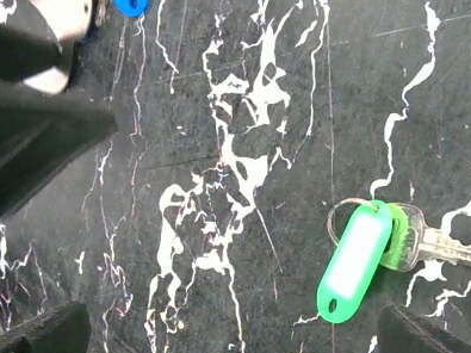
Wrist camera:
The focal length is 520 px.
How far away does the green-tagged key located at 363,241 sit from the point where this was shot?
I'd estimate 19 cm.
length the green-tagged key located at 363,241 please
Maybe 5 cm.
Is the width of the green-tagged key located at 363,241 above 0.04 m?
No
